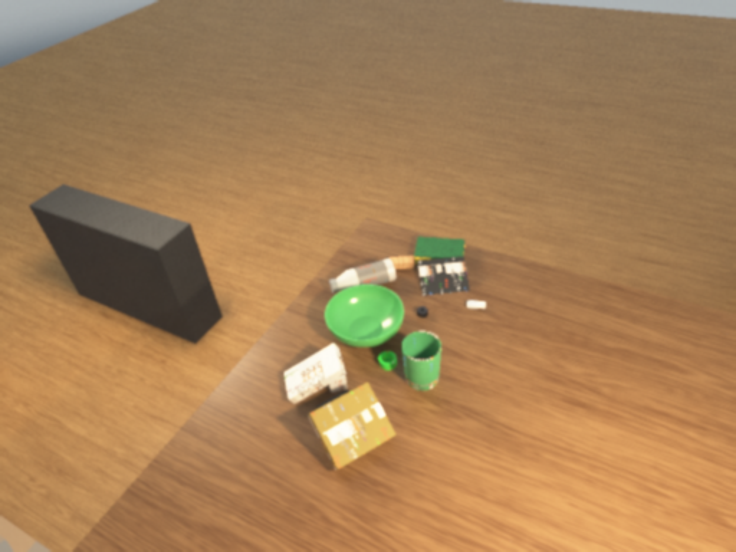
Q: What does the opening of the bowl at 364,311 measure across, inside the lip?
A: About 15.4 centimetres.
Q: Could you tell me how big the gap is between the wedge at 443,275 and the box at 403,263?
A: About 2.0 centimetres.
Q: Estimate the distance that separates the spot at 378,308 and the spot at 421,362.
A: About 23.7 centimetres.
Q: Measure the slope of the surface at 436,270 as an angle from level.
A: About 26°.
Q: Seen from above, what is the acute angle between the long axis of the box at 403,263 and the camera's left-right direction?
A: About 1°.
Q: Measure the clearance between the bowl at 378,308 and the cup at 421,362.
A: About 5.6 centimetres.
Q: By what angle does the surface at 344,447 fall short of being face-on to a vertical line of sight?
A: About 32°.
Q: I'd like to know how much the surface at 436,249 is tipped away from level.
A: About 1°.
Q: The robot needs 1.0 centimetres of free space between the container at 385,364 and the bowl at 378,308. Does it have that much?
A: Yes.
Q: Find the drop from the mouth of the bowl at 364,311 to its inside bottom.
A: About 5.0 centimetres.
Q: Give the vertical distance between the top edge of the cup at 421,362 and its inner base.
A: About 8.3 centimetres.
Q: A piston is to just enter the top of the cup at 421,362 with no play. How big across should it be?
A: About 6.7 centimetres.
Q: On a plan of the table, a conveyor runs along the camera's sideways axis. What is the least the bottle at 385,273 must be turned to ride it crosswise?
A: About 74°.
